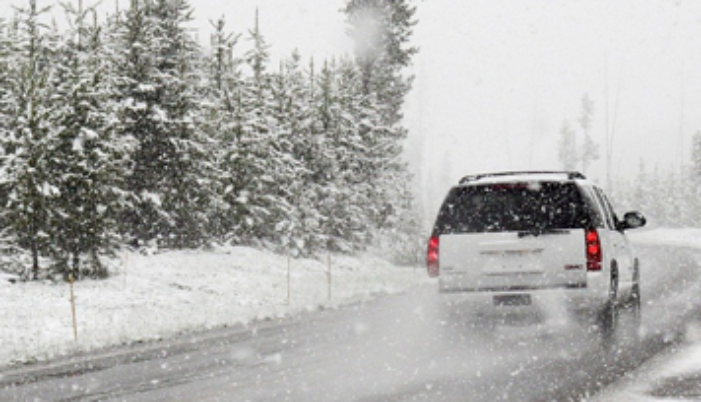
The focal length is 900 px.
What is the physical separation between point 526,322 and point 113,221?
15645mm

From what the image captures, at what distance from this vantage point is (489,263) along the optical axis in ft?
37.7

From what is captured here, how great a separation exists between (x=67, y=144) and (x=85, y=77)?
1.75 m

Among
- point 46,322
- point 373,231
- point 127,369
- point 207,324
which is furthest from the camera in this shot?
point 373,231

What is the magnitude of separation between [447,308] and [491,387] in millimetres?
3600

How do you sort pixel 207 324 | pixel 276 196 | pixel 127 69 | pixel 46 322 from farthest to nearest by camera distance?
1. pixel 276 196
2. pixel 127 69
3. pixel 46 322
4. pixel 207 324

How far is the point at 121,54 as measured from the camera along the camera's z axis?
28.4 meters

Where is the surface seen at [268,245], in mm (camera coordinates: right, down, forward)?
(-3017, 1694, 34272)

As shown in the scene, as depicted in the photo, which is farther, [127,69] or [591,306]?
[127,69]

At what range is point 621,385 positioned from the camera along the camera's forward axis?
8.35 meters

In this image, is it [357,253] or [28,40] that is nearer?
[28,40]

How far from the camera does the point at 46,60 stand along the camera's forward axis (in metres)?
29.0

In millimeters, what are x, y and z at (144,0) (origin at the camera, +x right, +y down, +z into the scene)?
(-6649, -6492, 30865)

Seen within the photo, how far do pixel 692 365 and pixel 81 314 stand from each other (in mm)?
15407

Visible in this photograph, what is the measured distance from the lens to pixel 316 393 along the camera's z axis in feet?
27.9

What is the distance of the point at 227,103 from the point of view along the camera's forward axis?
33.1m

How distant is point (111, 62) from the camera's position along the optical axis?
27.9m

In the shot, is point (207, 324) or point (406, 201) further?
point (406, 201)

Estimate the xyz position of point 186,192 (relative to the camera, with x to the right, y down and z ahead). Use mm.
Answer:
(-5246, -247, 29866)

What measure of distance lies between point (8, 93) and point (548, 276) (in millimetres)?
21686

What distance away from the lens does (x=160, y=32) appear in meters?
30.5

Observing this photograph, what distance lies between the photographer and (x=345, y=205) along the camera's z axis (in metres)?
36.9

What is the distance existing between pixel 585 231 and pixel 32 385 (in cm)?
677
